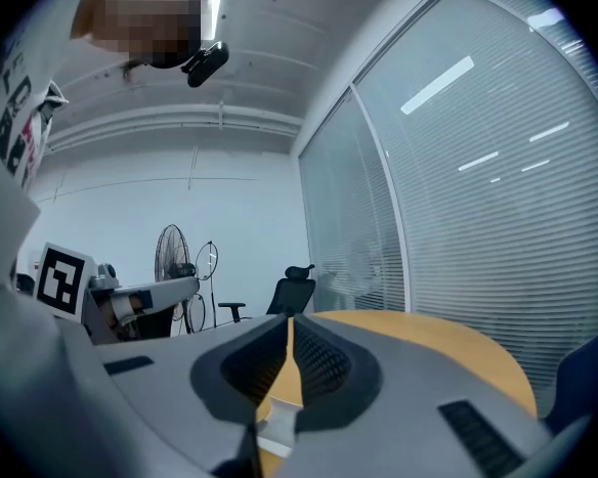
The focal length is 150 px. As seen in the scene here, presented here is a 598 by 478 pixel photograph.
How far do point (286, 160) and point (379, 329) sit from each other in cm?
223.8

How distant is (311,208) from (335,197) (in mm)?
415

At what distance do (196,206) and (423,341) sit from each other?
2.130 meters

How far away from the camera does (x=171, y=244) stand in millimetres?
1054

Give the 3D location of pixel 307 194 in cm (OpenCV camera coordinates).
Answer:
(10.1, -50.5, 172.3)

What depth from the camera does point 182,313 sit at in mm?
1045

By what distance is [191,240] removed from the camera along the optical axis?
147.7 cm

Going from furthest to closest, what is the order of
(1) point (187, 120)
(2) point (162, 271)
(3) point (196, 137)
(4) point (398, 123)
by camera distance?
(3) point (196, 137)
(1) point (187, 120)
(2) point (162, 271)
(4) point (398, 123)

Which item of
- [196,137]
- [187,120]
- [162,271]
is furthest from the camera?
[196,137]

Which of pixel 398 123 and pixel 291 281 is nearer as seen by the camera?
pixel 398 123

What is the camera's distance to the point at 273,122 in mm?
1678

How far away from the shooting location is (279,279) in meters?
1.722

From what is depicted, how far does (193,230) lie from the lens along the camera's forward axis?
149.7 centimetres

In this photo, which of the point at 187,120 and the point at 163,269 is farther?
the point at 187,120

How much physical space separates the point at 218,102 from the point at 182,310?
2.588 meters

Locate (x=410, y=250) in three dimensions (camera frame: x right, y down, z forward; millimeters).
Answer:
(584, 60, 712)

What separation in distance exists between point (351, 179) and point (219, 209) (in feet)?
4.710

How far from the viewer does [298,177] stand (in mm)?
1894

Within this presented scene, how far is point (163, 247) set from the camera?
3.343ft

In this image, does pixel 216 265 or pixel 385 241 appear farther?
pixel 216 265

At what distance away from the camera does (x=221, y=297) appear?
1.485m

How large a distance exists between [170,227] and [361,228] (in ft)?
4.947

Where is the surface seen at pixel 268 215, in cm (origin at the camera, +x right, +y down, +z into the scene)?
(-36.6, -28.6, 182.9)
